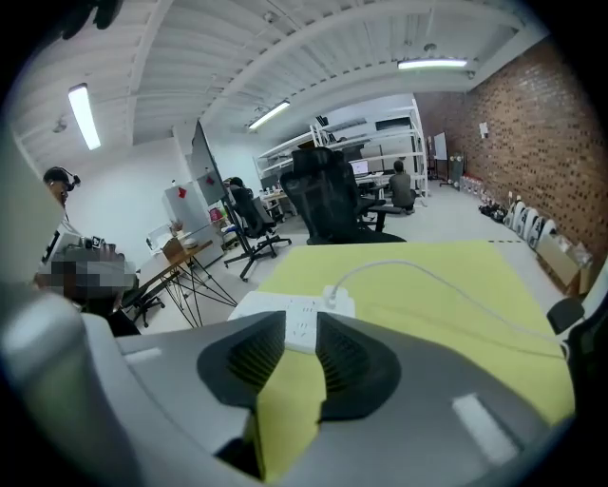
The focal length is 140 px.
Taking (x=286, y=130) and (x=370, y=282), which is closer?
(x=370, y=282)

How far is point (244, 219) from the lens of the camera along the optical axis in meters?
1.893

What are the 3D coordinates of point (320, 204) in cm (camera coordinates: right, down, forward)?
(12.5, -24.6, 93.0)

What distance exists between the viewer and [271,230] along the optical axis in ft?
7.137

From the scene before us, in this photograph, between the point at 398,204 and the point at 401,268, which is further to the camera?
the point at 398,204

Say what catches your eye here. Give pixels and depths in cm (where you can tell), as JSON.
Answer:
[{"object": "white charger plug", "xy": [338, 301]}, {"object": "strip", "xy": [302, 324], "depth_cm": 19.2}]

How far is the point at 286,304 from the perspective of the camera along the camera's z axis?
0.771 feet

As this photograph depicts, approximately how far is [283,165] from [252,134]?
147.1 centimetres

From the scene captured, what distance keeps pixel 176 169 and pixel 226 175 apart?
45.97 inches

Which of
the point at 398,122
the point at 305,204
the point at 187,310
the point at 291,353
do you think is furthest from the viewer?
the point at 398,122

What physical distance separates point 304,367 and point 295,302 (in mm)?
103

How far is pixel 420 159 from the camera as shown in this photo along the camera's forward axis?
7.881 feet

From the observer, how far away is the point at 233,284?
5.440 feet

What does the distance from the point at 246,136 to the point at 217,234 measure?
9.717 ft

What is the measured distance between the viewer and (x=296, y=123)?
3.342 metres

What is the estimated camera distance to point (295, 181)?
0.862 meters

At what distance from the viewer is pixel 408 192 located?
1.886 metres

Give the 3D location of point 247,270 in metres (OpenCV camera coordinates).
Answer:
(-0.694, 0.367, 1.738)
